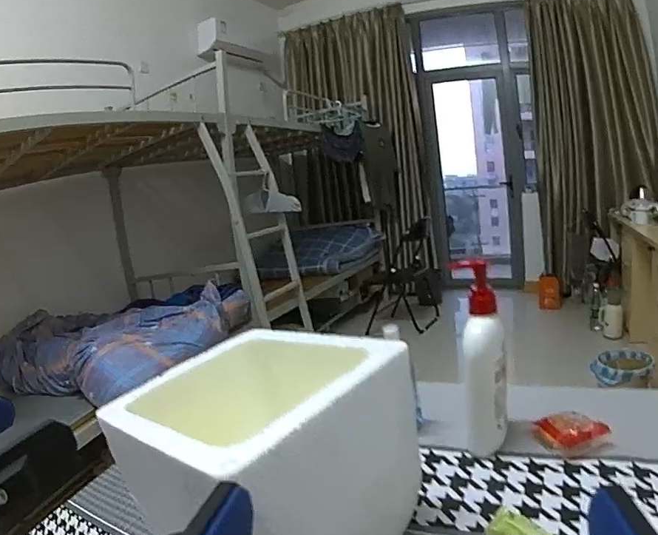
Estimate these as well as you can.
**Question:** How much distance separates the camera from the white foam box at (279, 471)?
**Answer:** Approximately 0.22 m.

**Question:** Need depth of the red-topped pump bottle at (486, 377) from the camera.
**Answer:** It's 0.40 m away.

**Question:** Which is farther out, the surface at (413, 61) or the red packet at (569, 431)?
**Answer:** The more distant is the surface at (413, 61).

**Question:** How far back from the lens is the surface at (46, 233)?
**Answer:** Roughly 2.21 m.

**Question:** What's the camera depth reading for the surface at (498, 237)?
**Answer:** I'd say 3.89 m.

